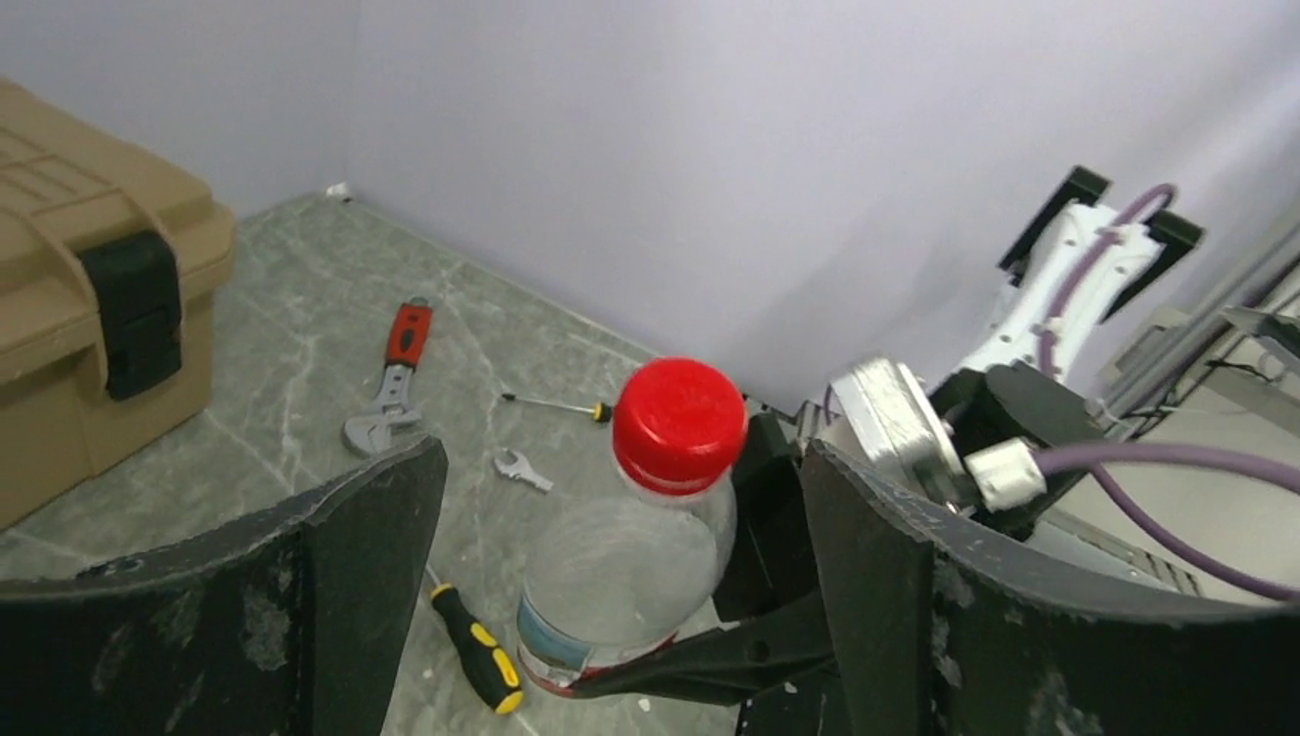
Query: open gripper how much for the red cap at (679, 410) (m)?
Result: 0.030
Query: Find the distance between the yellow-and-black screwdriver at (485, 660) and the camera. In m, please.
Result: 0.450
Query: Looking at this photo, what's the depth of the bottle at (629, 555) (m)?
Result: 0.202
